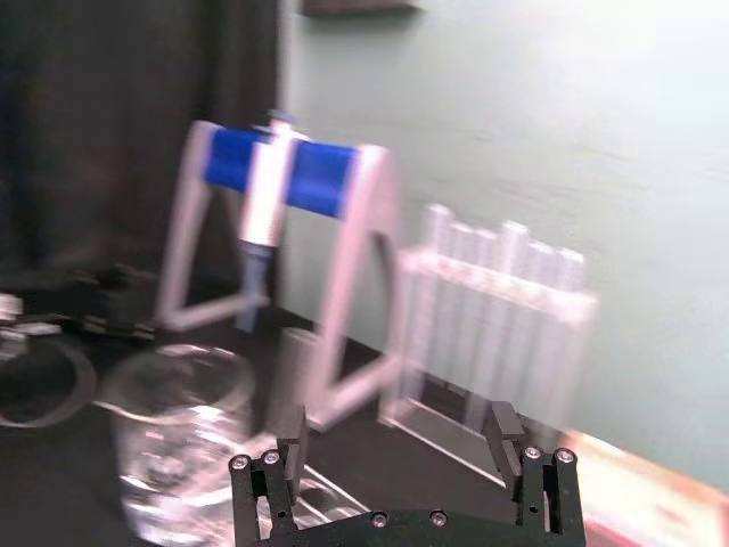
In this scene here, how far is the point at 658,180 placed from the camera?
0.612 metres

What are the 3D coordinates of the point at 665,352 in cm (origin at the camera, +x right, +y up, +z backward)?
(45.1, -11.7, -66.4)

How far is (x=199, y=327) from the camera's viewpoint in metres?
0.637

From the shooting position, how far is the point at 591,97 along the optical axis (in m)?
0.641

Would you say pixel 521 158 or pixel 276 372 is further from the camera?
pixel 521 158

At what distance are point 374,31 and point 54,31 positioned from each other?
1.720 ft

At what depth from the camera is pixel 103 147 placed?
2.628ft

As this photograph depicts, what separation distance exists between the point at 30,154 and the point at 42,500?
60.3cm

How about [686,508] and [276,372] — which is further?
[276,372]

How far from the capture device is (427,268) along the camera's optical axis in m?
0.402

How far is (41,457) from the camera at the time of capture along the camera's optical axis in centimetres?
39.1

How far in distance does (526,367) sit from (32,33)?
0.964 m

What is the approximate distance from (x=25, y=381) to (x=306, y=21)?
80.2cm

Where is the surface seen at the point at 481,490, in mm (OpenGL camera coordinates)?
(104, -191, -394)

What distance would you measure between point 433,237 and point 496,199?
40.8cm

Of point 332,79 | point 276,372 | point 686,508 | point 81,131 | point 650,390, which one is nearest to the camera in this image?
point 686,508

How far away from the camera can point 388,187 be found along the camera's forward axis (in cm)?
43.5

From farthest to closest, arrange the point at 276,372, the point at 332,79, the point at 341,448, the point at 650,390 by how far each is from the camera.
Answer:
the point at 332,79
the point at 650,390
the point at 276,372
the point at 341,448

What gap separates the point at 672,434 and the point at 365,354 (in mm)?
503

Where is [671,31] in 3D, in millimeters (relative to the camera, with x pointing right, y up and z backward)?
(395, 312, -571)

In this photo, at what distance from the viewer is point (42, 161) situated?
0.742 m

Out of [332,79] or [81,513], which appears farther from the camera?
[332,79]

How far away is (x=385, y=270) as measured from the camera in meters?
0.481
